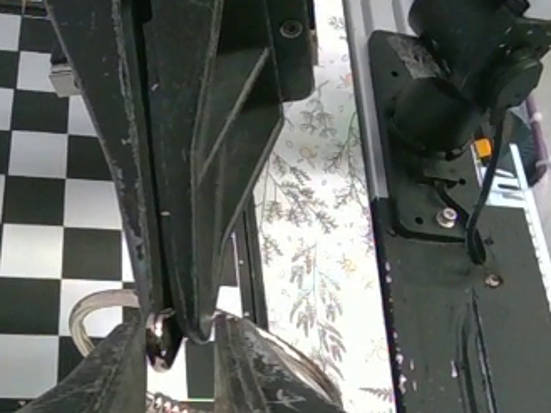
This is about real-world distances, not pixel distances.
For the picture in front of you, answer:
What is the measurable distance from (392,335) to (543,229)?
0.164 metres

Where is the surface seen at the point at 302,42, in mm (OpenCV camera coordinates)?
(6, -43, 196)

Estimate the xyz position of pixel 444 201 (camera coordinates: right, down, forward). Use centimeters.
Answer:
(11.9, -0.3, 53.6)

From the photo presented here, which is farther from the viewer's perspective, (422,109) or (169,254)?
(422,109)

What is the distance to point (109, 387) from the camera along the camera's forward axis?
98 mm

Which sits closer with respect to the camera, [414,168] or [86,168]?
[86,168]

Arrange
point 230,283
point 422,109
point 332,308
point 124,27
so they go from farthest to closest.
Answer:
1. point 422,109
2. point 332,308
3. point 230,283
4. point 124,27

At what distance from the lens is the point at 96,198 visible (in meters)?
0.441

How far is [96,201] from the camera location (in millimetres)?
440

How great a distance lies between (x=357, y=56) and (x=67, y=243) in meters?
0.310

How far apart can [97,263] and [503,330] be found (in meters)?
0.273

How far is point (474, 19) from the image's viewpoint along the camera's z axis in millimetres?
457

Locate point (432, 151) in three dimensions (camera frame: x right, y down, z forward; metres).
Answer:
(0.113, -0.040, 0.551)

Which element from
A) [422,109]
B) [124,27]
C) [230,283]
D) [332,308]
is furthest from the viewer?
[422,109]

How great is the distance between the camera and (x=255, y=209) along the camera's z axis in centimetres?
47.6

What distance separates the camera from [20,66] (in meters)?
0.483

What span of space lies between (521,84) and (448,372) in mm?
187

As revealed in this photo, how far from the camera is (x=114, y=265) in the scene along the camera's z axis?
1.375ft

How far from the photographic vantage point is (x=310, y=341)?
1.487ft

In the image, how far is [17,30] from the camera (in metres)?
0.499

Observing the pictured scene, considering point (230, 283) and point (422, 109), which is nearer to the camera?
point (230, 283)

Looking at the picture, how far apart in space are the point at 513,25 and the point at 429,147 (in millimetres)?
128

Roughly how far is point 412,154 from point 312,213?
9.7cm
